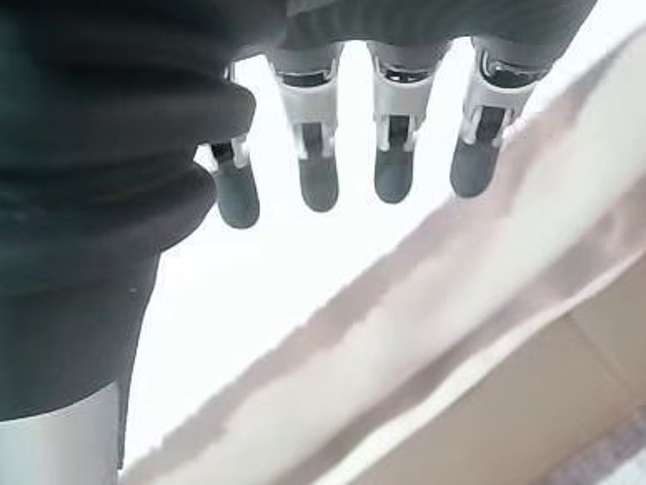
**Question:** How far from the camera would you say point column 611, row 275 is?
**Answer:** 403 millimeters.

**Question:** Between point column 187, row 194 and point column 418, row 469, how far is it?
**Answer:** 378 millimeters.

**Question:** Check the photo: how much farther is point column 566, row 410 than point column 422, row 250?
**Answer:** 100 millimeters.

**Question:** Farther one, point column 418, row 469 or point column 187, row 194?
**Answer:** Point column 418, row 469.

**Question:** Guess how far point column 496, row 454 is from the lens.
**Answer:** 387 millimeters.

